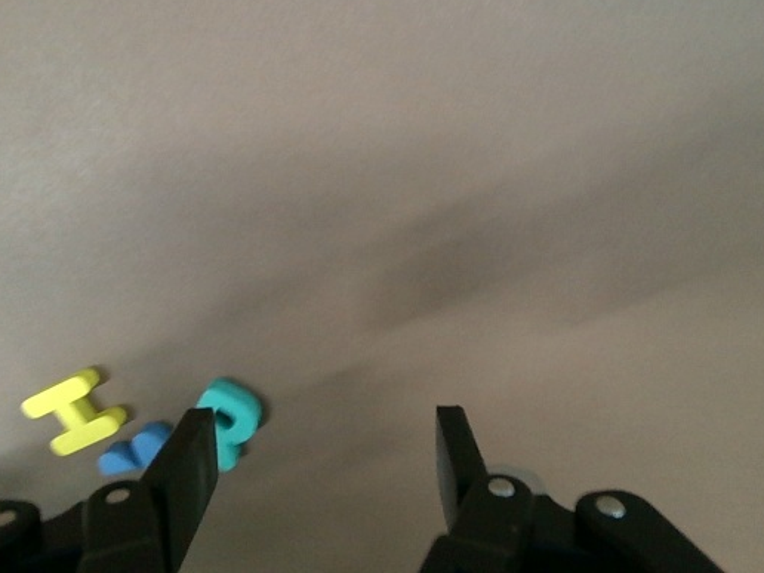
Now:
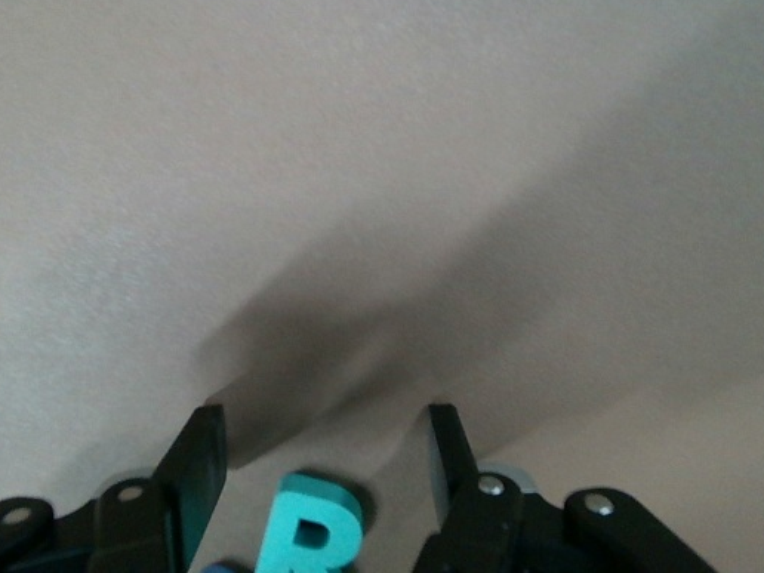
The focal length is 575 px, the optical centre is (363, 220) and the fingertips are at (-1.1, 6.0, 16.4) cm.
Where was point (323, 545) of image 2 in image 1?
[230, 427]
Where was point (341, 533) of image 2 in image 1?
[243, 422]
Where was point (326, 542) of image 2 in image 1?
[232, 426]
